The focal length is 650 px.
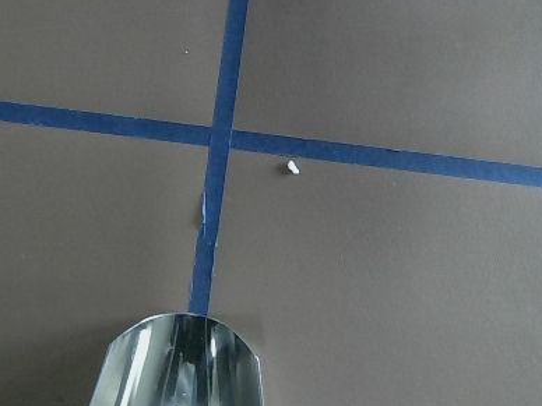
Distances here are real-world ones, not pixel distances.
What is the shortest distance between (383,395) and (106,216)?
6.54 inches

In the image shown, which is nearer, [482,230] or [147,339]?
[147,339]

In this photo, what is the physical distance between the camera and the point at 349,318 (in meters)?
0.330

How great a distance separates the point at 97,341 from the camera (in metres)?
0.323

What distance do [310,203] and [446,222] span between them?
7.0 centimetres

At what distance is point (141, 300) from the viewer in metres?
0.324

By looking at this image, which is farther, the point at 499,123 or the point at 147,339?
the point at 499,123

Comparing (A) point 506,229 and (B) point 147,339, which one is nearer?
(B) point 147,339

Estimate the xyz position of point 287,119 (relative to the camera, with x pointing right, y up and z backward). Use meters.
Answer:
(0.008, 0.043, -0.330)

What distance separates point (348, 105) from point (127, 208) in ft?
0.408

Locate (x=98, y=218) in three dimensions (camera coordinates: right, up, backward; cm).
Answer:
(-8.7, -0.8, -32.4)

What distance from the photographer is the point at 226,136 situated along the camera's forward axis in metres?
0.329

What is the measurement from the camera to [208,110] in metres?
0.328

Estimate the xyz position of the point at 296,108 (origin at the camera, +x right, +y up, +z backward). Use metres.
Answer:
(0.013, 0.049, -0.331)

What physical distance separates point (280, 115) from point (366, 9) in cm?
7.2

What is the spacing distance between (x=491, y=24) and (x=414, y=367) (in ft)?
0.598

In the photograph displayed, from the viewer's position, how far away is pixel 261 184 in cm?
32.9

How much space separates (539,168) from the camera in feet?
1.106

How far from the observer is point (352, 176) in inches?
13.05

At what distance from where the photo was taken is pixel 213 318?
32.6 cm
